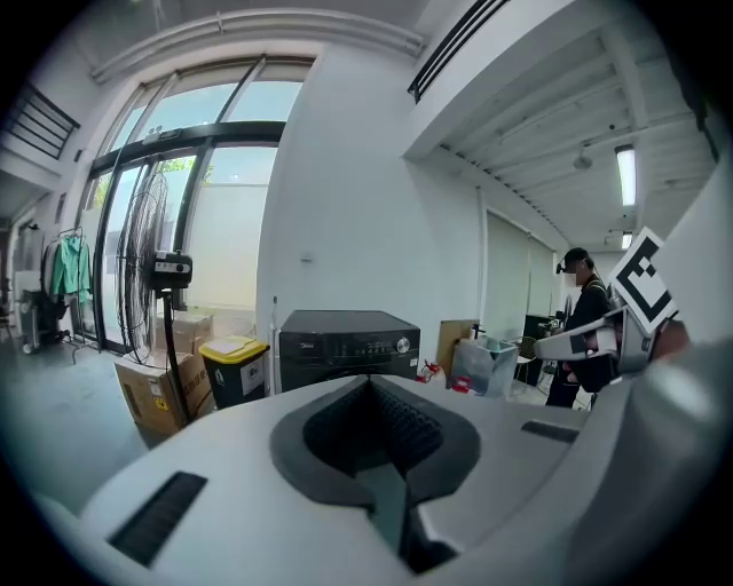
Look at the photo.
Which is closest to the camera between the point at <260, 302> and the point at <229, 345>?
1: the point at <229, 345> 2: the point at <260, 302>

1

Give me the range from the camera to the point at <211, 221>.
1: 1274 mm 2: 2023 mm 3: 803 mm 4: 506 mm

1

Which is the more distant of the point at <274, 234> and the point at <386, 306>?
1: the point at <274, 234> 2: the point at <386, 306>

2

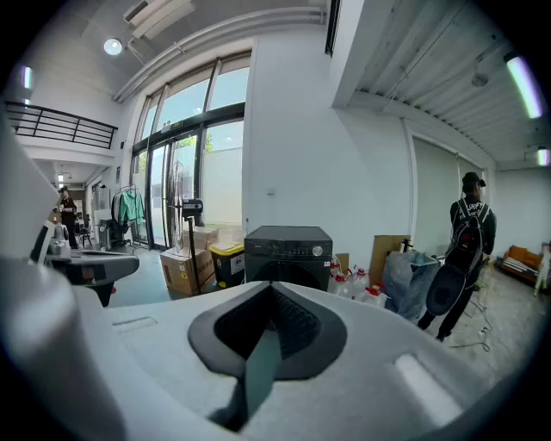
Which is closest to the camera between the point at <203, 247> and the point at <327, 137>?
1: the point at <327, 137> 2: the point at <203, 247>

1

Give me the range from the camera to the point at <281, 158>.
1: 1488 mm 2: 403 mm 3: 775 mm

1

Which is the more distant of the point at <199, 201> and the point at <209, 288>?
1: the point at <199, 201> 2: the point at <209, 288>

2

